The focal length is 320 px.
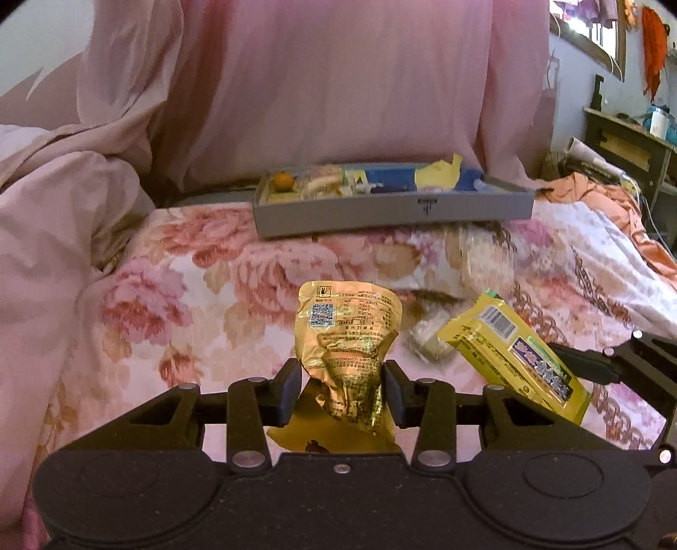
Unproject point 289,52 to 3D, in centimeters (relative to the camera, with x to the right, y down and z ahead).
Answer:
(-9.7, -44.5, 45.8)

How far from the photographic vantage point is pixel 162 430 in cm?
6.4

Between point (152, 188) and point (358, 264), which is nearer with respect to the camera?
point (358, 264)

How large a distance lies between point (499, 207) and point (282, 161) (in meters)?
0.40

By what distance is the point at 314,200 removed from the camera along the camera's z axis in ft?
1.00

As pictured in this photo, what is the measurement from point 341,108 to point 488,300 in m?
0.48

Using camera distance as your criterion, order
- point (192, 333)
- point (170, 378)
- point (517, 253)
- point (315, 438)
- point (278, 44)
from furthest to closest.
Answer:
point (278, 44) → point (517, 253) → point (192, 333) → point (170, 378) → point (315, 438)

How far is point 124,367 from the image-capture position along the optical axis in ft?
0.81

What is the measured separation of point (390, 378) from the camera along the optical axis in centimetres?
12.6

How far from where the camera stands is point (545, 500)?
0.134ft

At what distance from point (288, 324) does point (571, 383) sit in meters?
0.25

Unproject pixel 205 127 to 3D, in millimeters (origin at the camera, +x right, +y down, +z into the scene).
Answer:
(-245, -298, 477)

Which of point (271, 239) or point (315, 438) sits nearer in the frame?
point (315, 438)

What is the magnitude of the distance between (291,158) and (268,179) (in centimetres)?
8.1

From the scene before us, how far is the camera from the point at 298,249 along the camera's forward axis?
316mm

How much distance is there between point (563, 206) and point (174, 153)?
831mm

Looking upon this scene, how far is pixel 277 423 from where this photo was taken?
0.322 ft

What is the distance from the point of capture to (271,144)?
54.1 centimetres

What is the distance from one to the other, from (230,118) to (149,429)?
0.59 meters

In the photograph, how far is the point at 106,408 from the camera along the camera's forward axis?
0.709 ft

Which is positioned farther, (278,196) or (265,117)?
(265,117)

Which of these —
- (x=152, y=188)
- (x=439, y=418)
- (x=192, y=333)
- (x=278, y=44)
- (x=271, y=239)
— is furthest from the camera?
(x=152, y=188)

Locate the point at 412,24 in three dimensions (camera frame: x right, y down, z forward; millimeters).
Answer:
(130, -493, 416)
